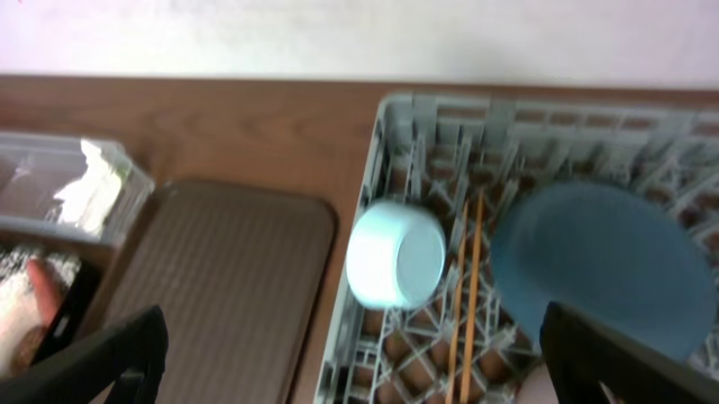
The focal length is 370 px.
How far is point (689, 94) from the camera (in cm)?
52.0
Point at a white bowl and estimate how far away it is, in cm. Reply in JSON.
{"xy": [396, 253], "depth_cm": 34.8}
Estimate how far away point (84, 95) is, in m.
0.714
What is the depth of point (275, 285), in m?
0.478
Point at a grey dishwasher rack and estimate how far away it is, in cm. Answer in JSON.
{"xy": [422, 121], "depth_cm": 49.4}
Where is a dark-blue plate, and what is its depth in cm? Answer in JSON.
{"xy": [602, 264], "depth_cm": 33.5}
